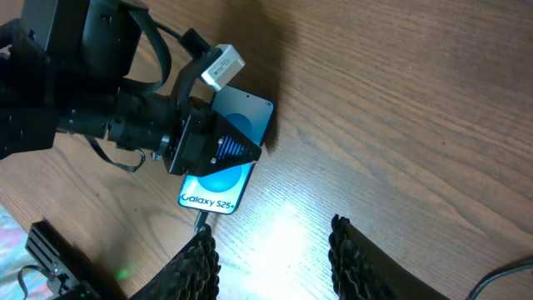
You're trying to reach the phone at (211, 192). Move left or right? Aligning the TCP with the phone at (211, 192) requires a shift to the left.
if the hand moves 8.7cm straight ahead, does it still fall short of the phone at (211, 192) Yes
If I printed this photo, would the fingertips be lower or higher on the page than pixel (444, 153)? In the photo, the fingertips appear lower than pixel (444, 153).
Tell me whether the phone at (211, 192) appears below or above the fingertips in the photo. The phone at (211, 192) appears above the fingertips in the photo.
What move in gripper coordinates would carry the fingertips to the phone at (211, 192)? Measured from the fingertips in the gripper's frame, the phone at (211, 192) lies 6.3cm to the left, 10.9cm down and 19.7cm forward.
